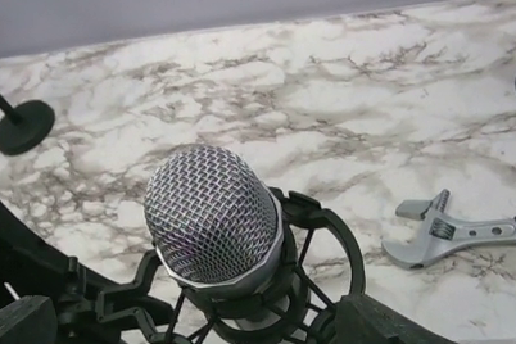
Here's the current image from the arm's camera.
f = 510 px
Tell me the sideways offset of the red-handled wrench at <494, 229> relative to the end effector.
28 centimetres right
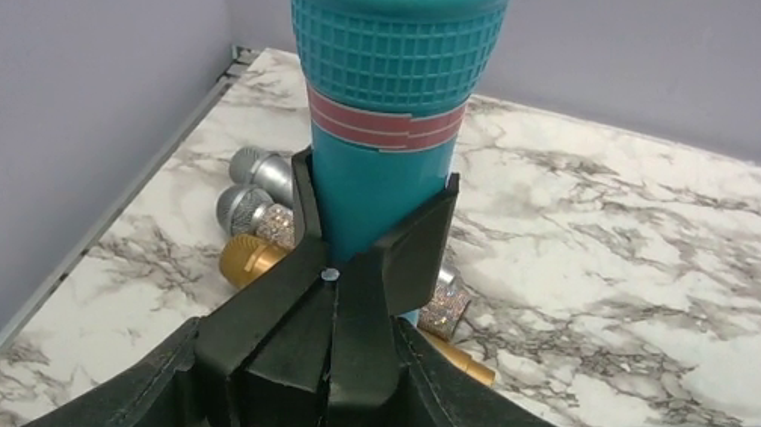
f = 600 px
Tell me the sideways offset of the teal microphone at <403, 71> relative to the end effector.
2 centimetres right
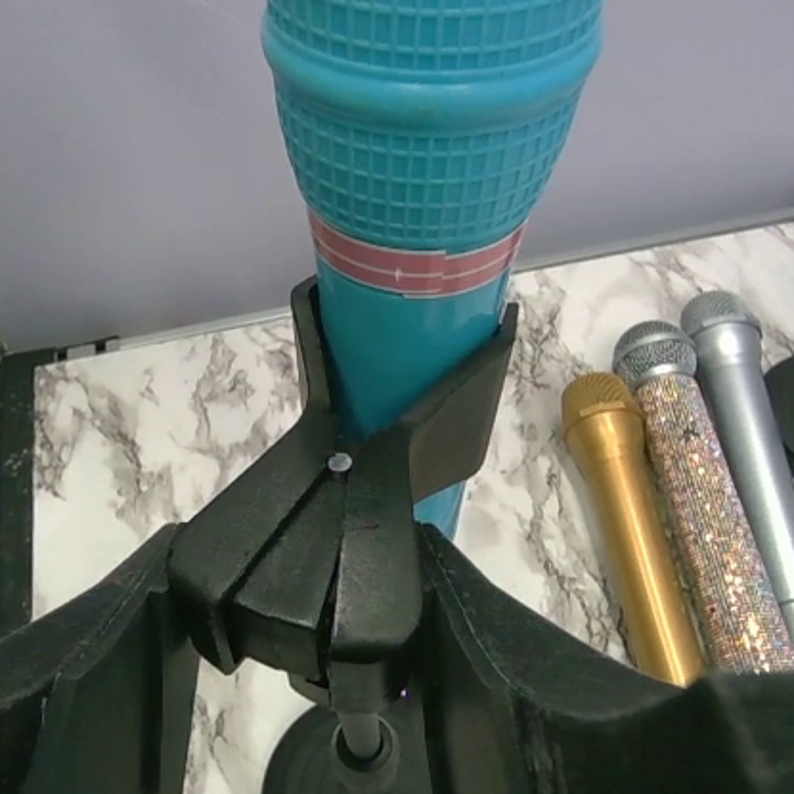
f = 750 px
Tell me the sideways offset of the gold mic at <632, 525> relative to the end effector.
17 centimetres right
